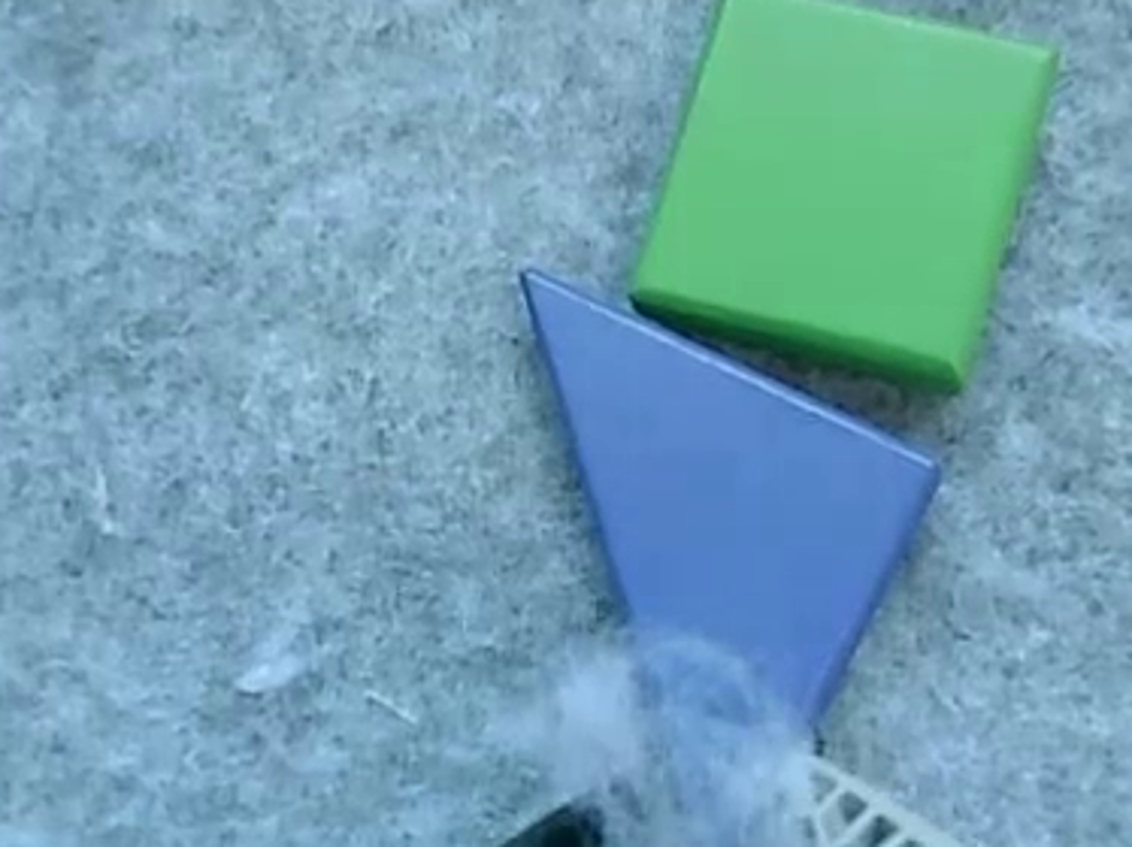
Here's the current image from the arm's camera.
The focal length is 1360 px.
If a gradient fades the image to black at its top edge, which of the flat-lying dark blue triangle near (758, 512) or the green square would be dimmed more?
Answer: the green square
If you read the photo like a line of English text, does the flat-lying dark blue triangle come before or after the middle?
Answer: after
